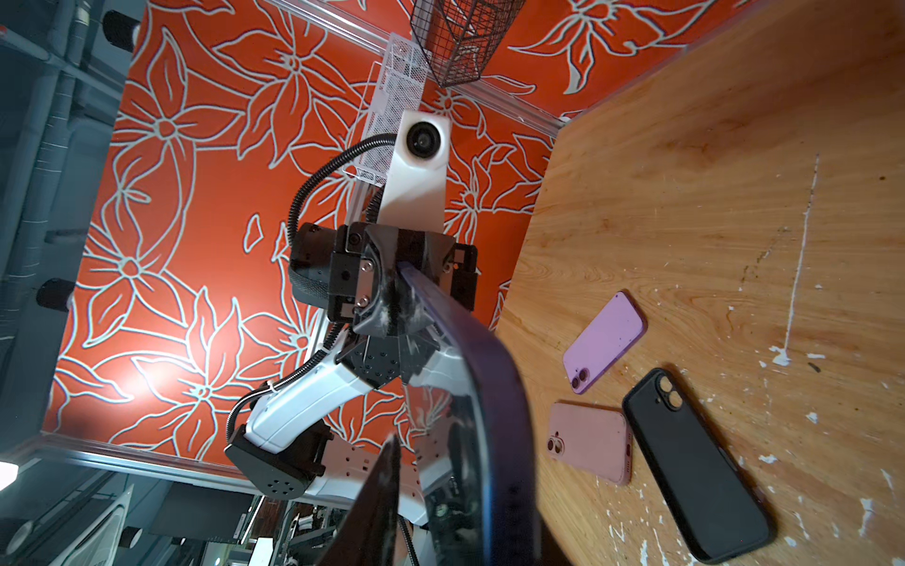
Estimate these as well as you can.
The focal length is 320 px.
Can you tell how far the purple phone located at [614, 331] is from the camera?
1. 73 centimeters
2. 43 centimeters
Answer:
2.
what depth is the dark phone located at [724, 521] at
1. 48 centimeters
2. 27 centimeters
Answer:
2.
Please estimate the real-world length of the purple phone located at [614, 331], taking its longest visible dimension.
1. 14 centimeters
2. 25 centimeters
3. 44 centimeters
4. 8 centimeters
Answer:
1.
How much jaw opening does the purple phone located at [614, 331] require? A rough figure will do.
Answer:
6 centimeters.
